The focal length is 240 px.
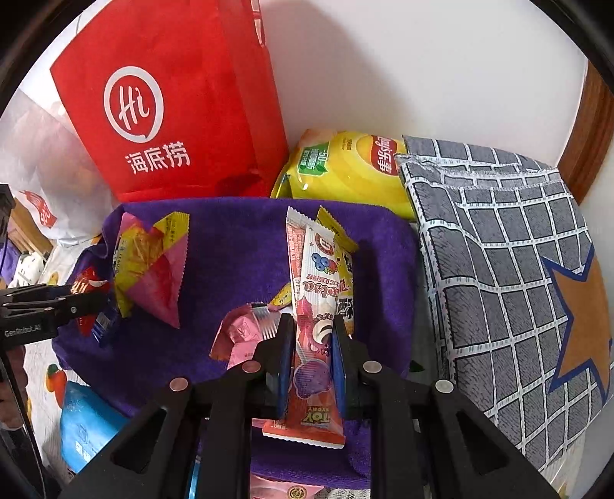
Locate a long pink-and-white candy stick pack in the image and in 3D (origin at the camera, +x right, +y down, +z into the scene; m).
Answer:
(313, 307), at (0.003, 0.027, 0.107)

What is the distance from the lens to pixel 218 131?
164 mm

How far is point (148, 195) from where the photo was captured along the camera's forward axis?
0.233 metres

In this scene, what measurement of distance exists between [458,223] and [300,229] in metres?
0.121

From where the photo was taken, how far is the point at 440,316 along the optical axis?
0.122m

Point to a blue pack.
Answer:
[88,423]

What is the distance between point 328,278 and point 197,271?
0.143 metres

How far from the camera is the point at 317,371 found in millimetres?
94

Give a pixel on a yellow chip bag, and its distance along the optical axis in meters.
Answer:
(345, 169), 0.215 meters

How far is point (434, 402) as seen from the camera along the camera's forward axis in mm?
54

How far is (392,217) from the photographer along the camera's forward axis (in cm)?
18.7

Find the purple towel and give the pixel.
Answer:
(238, 246)

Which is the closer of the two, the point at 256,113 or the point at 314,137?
the point at 256,113

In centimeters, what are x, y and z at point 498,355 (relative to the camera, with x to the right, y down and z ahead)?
(12.7, 6.8, 10.7)

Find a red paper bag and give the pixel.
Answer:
(172, 100)

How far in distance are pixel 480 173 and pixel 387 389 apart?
230 millimetres

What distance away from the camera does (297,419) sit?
0.080 m

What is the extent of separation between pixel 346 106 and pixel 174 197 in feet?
0.742

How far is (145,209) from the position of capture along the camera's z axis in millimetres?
236

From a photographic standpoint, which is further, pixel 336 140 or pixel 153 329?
pixel 336 140

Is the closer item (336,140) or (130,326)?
(130,326)

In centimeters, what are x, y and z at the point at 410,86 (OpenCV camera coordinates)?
(12.0, -19.4, 21.1)

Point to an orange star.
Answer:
[583, 315]
